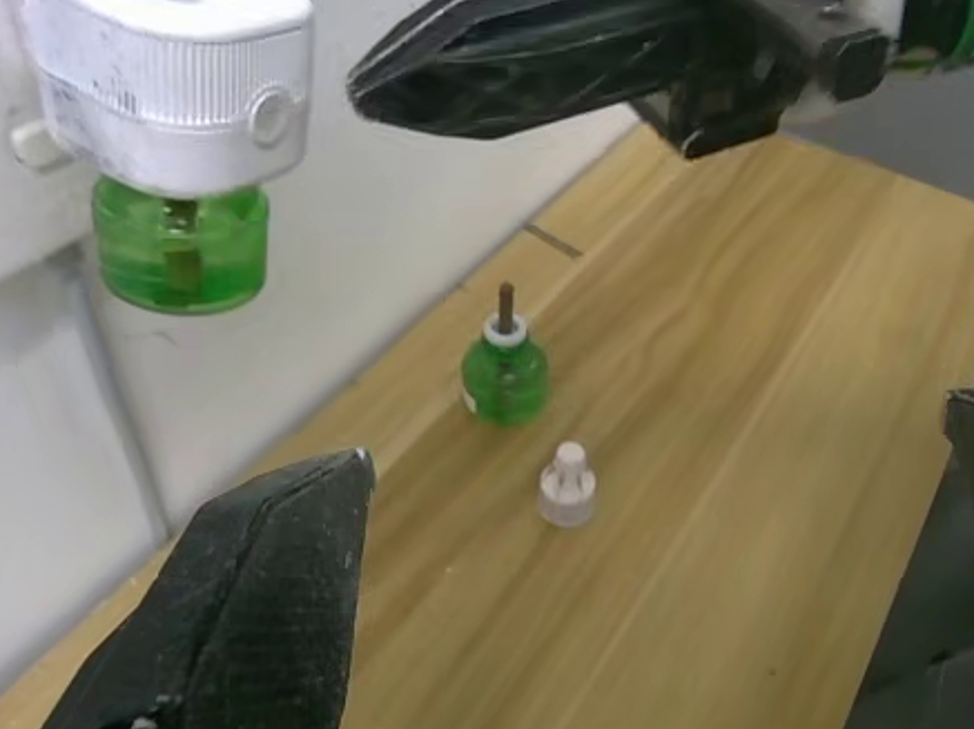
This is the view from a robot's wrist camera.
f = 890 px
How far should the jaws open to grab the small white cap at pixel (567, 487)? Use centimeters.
2.5 cm
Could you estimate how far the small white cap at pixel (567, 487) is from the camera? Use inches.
15.2 in
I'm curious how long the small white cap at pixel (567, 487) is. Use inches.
1.5 in
